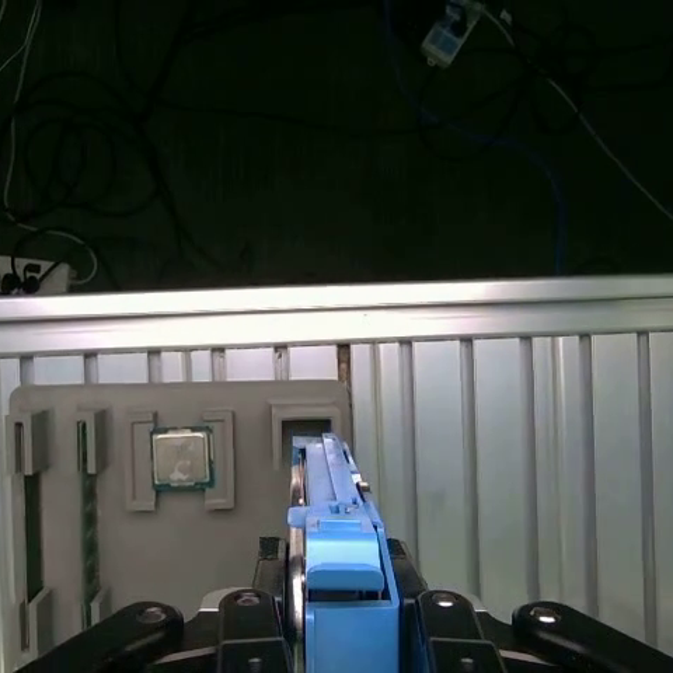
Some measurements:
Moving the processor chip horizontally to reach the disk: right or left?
right
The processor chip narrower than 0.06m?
yes
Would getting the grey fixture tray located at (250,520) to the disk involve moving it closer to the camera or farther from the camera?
closer
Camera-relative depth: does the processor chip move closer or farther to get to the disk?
closer
